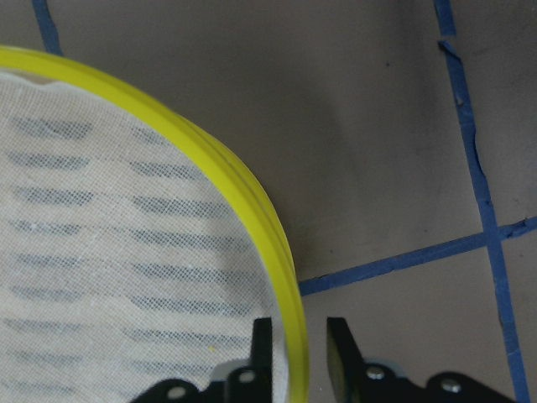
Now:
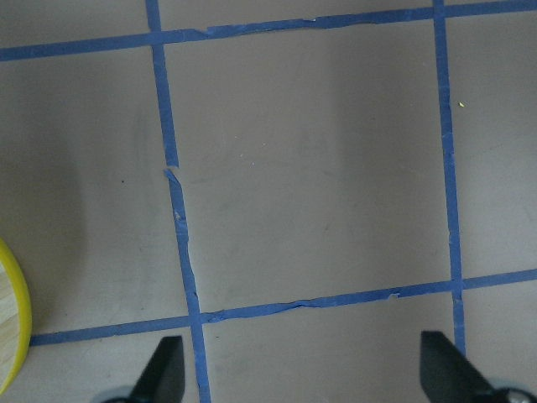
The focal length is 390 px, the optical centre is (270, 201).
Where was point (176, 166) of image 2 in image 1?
[453, 34]
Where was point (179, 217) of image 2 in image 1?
[462, 102]
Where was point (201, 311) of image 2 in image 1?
[499, 224]
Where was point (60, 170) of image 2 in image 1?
[308, 60]
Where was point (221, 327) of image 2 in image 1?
[524, 242]
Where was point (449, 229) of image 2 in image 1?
out of view
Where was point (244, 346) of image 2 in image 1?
out of view
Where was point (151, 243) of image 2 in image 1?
[429, 143]
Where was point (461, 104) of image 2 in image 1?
out of view
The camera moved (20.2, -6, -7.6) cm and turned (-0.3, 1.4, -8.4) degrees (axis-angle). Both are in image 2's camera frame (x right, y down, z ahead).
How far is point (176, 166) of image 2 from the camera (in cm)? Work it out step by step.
In image 1: (453, 34)
Lens distortion: small
Corrected for the turn = (453, 34) rotated by (0.3, -1.4, 8.4) degrees = (464, 61)
Shift in x = 464 − 176 = 288 px
Pixels from centre = 464 − 270 = 194 px
Depth = (focal length × move right − pixels from centre × move ahead) / shift = (390 × 20.2 − 194 × (-7.6)) / 288 = (7878 − (-1474.4)) / 288 = 9352.4 / 288 = 32.5 cm
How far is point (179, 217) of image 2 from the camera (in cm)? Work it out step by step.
In image 1: (462, 102)
Lens distortion: small
Corrected for the turn = (462, 102) rotated by (0.3, -1.4, 8.4) degrees = (463, 129)
Shift in x = 463 − 179 = 284 px
Pixels from centre = 463 − 270 = 193 px
Depth = (focal length × move right − pixels from centre × move ahead) / shift = (390 × 20.2 − 193 × (-7.6)) / 284 = (7878 − (-1466.8)) / 284 = 9344.8 / 284 = 32.9 cm
